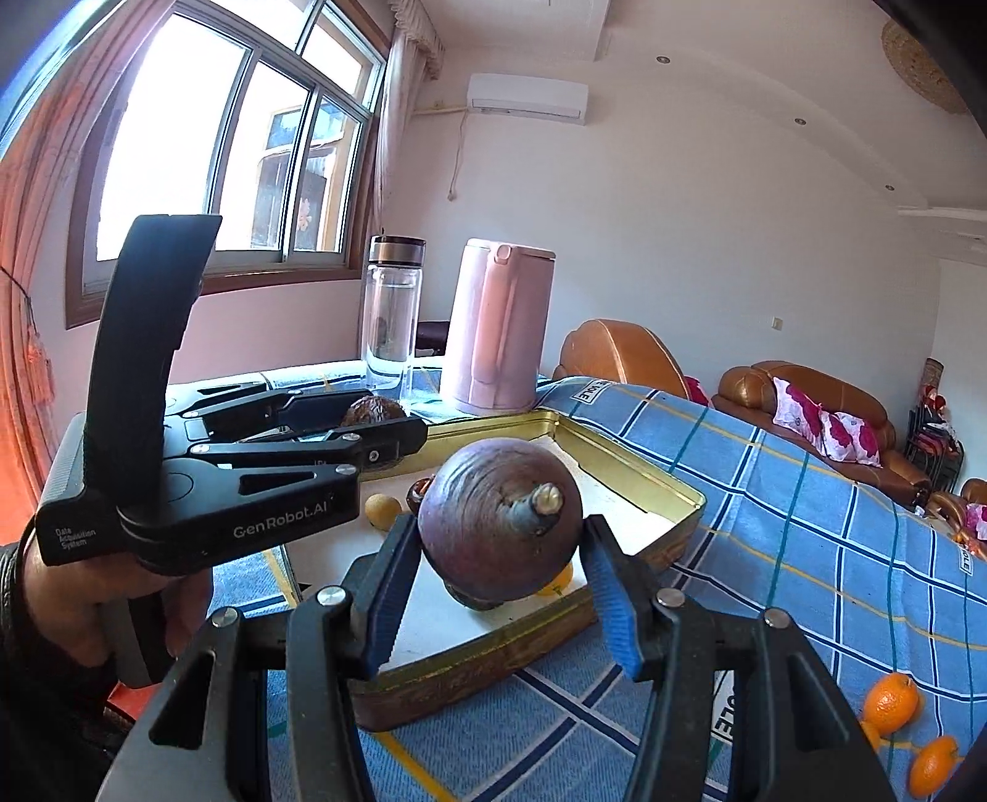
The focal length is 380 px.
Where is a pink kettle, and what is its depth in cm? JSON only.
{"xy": [498, 321], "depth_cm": 40.2}
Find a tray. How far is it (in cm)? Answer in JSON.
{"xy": [450, 649], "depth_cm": 12.7}
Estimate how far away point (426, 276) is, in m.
2.44
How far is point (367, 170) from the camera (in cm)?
180.8
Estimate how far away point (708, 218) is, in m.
2.05
